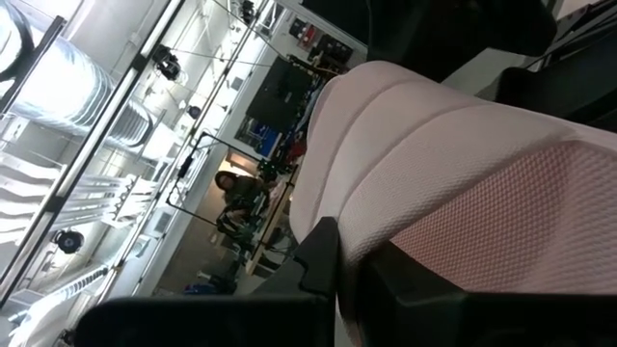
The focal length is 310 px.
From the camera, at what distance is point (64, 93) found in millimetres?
2148

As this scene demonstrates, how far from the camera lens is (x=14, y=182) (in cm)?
236.6

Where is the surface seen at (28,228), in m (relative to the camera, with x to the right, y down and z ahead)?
(-2.028, 0.378, 2.215)

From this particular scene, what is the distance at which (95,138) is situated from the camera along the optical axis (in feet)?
7.69

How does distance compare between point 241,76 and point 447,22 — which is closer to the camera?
point 447,22

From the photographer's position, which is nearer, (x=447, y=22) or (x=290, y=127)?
(x=447, y=22)

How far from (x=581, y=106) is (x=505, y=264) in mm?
250

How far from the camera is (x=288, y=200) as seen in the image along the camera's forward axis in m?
2.97

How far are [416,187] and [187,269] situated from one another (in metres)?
5.29

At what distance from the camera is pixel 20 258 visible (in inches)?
87.03

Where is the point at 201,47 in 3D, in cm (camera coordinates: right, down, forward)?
(-166.8, -194.6, 470.0)

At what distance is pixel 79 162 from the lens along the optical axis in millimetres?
2305

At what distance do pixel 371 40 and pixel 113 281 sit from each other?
5.47 m

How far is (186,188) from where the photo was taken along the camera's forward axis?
14.420ft

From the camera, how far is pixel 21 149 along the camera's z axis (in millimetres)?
2713

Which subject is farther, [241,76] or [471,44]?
[241,76]

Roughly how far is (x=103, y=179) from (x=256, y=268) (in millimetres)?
2324

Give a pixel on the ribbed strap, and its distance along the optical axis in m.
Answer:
[387,212], 0.077 m
